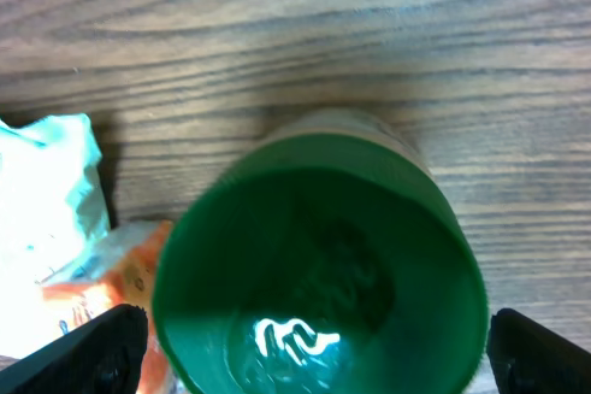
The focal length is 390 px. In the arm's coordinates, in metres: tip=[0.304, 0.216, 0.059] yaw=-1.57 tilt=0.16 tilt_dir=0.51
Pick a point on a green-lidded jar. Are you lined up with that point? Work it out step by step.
Green-lidded jar: at (281, 280)
Spot straight below the gripper: (332, 222)
Error right in the picture ≈ -0.005 m
Error up in the picture ≈ 0.022 m, after correcting for the viewing angle (in raw pixels, the point is below the landing spot)
Picture right, in the arm's axes = (cos(yaw), sin(yaw)) = (cos(-1.57), sin(-1.57)) = (0.001, -1.000)
Picture up, in the arm's axes = (-sin(yaw), cos(yaw)) = (1.000, 0.001)
Move = error right × picture right + error up × picture up = -0.005 × (0.001, -1.000) + 0.022 × (1.000, 0.001) = (0.022, 0.005) m
Goal = tip + move = (0.304, 0.216) + (0.022, 0.005) = (0.326, 0.221) m
Distance to move = √(0.022² + 0.005²) = 0.023 m
Lined up (within 0.02 m)? 0.023 ≥ 0.02, so no
